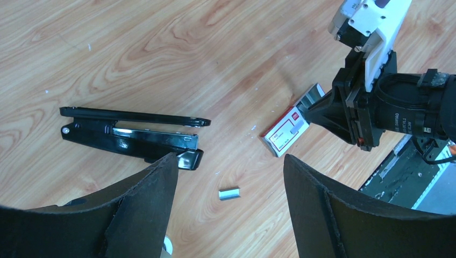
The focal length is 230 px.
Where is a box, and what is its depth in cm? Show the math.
Pixel: (285, 131)
Endpoints: (287, 110), (306, 129)
Size in pixels = √((306 − 287)² + (129 − 110)²) = 27 px
Physical size ≈ 4.1 cm
Distance = focal length × physical size ÷ size in pixels = 230 × 4.1 ÷ 27 = 34.9 cm
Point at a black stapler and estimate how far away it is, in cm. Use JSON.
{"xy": [129, 135], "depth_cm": 25.1}
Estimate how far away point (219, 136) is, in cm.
31.0
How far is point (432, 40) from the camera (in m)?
0.447
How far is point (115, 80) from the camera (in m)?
0.264
